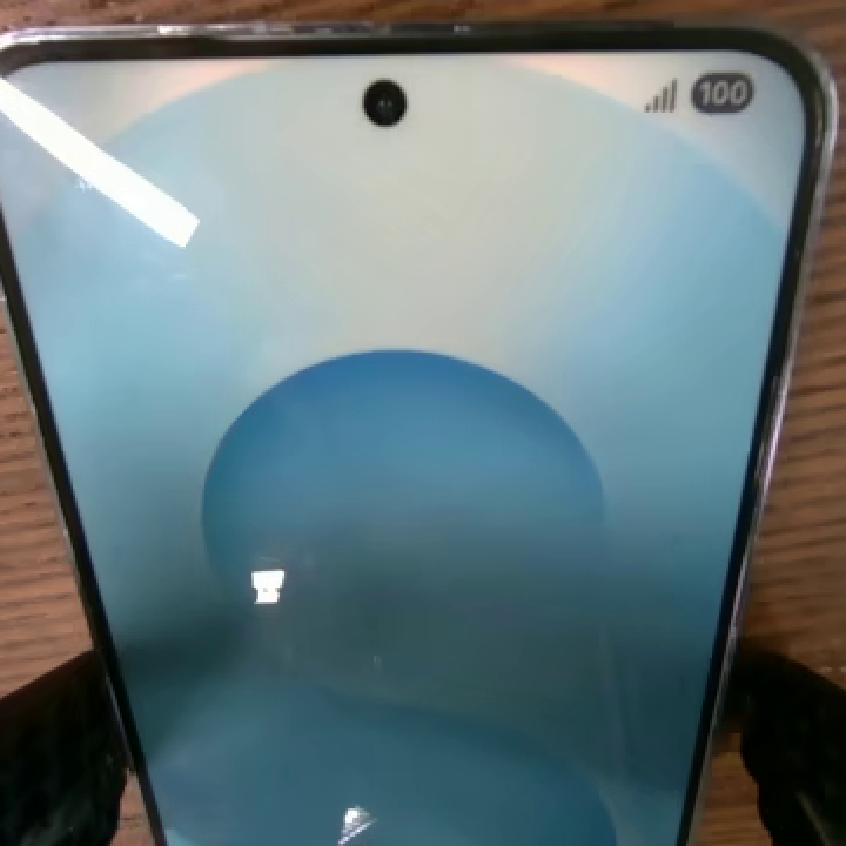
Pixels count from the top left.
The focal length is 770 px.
how much do we translate the arm in the plane perpendicular to the gripper's axis to target the phone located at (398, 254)
0.4 cm to the left, then 5.6 cm up
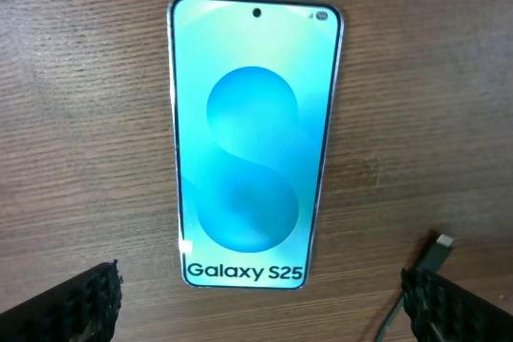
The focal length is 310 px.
how much do we translate the arm in the plane perpendicular to the gripper's axis to target the phone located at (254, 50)
0.5 cm to the left, then 6.1 cm up
